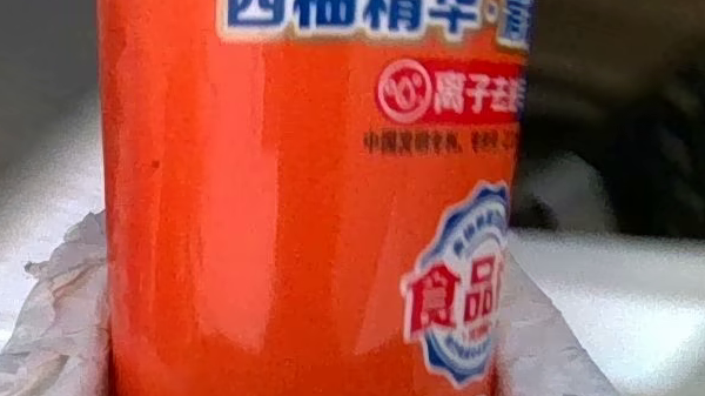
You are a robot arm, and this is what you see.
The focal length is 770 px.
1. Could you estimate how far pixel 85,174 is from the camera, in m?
0.271 m.
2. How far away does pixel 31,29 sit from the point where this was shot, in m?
0.421 m.
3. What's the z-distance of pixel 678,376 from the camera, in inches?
12.9 in.
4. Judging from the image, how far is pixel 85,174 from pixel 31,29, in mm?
194 mm.
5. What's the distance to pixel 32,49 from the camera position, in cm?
42.2 cm.
